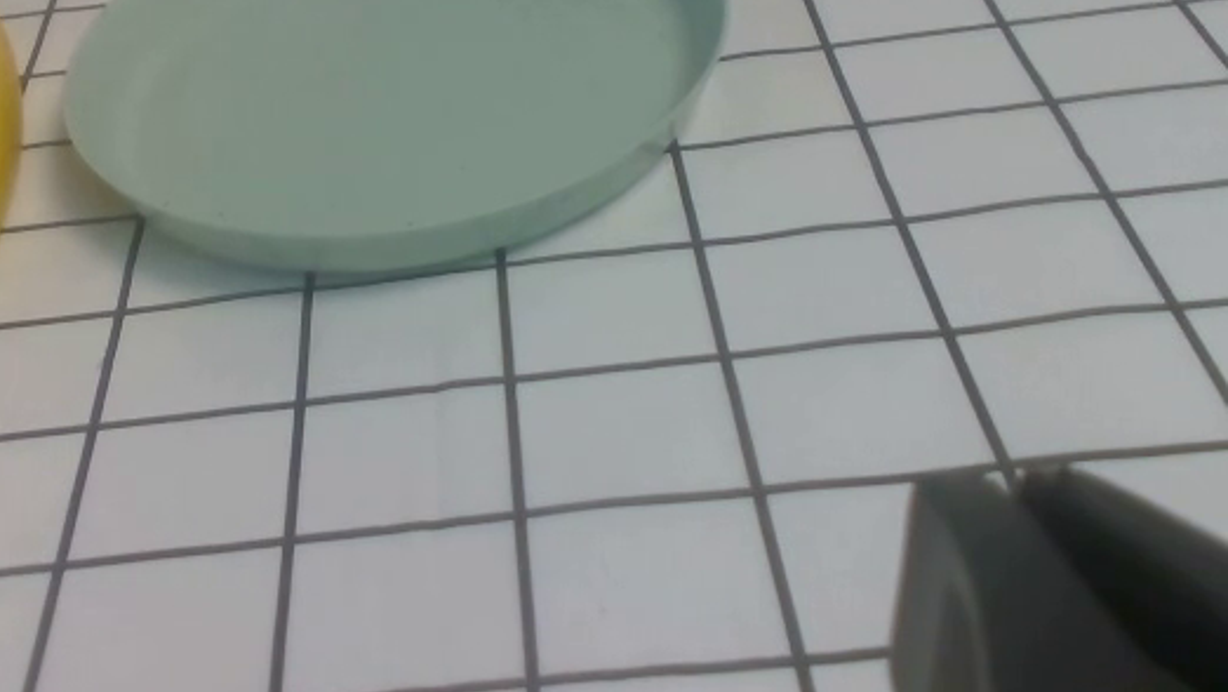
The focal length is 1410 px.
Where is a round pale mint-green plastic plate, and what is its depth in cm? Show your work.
Pixel: (398, 74)
Edge pixels: (65, 111), (720, 38)
Apparent span = sqrt((720 - 65)^2 + (111 - 38)^2) = 659 px
Physical span ≈ 17.3 cm
Depth = focal length * physical span / apparent span = 1410 * 17.3 / 659 = 37.0 cm
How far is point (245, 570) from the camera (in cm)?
27.6
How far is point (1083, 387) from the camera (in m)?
0.28
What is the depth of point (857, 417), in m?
0.28
